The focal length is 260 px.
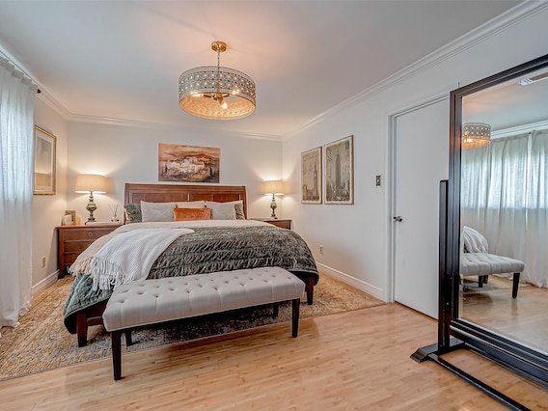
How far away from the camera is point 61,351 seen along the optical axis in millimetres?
1896

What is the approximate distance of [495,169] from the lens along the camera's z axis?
1.83 meters

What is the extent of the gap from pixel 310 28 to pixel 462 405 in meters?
2.68

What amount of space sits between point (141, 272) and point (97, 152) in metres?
3.11

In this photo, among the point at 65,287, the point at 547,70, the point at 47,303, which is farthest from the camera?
the point at 65,287

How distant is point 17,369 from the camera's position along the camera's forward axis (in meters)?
1.68

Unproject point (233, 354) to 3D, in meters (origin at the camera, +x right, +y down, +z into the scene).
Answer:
(-0.30, 1.10, 1.90)

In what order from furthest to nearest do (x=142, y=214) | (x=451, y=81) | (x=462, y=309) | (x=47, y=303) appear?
(x=142, y=214), (x=47, y=303), (x=451, y=81), (x=462, y=309)

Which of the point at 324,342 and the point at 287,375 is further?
the point at 324,342

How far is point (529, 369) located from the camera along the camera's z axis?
1558 millimetres

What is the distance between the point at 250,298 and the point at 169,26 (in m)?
2.19

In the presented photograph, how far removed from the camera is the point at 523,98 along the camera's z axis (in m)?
1.68

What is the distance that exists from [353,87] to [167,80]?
218 centimetres

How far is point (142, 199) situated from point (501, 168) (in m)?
4.65

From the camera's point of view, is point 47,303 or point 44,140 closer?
point 47,303

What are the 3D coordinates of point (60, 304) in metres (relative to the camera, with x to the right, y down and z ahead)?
(-2.30, 1.07, 2.75)

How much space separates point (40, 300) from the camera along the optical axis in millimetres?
2825

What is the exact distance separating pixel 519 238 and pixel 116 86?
408cm

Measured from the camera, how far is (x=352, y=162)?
3491 millimetres

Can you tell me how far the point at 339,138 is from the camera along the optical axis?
379 cm

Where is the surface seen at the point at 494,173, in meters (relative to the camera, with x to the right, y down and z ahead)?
(1.55, -0.23, 1.84)

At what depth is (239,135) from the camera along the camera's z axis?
5.12 meters

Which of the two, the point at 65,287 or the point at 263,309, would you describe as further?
the point at 65,287
